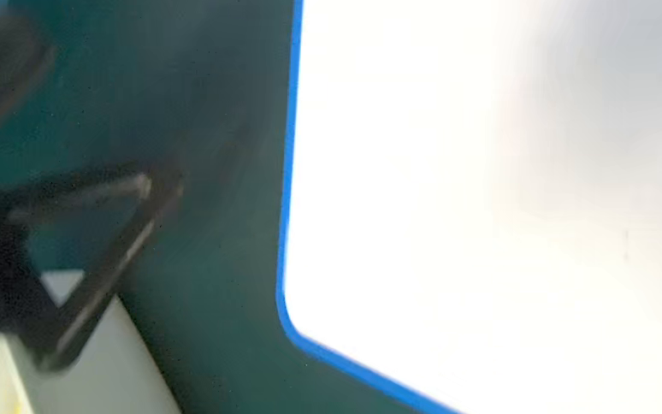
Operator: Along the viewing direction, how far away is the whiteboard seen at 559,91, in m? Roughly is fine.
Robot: ~0.17 metres.
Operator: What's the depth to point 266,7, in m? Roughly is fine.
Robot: ~0.30 metres.
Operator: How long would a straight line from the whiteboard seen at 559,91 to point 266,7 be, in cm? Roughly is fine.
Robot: ~17 centimetres.
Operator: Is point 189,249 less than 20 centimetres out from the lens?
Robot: No.
